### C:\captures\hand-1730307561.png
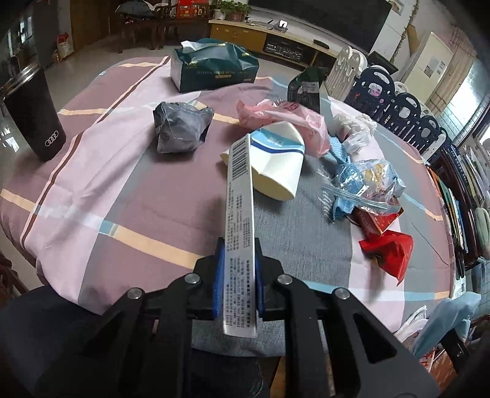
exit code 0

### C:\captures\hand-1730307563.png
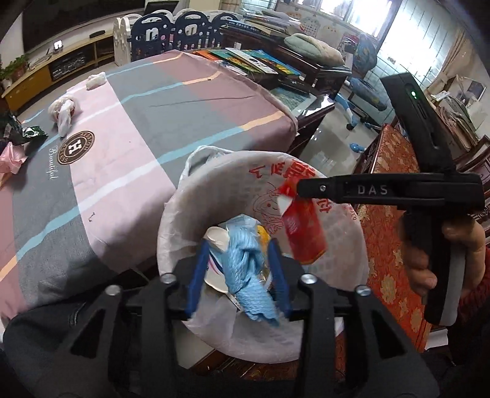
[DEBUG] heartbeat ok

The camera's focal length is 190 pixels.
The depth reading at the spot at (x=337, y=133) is 1301 mm.
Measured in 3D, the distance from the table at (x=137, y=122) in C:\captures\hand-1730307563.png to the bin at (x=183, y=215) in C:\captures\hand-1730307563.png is 193 mm.
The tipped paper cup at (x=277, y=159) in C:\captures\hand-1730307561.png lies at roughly 194 mm from the camera.
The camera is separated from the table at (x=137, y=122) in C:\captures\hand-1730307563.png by 273 mm.
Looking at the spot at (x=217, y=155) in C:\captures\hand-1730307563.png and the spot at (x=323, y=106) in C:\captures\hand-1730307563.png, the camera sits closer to the spot at (x=217, y=155) in C:\captures\hand-1730307563.png.
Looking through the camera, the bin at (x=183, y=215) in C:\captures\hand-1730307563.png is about 211 mm away.
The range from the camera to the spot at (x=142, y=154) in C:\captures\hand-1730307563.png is 240 mm.
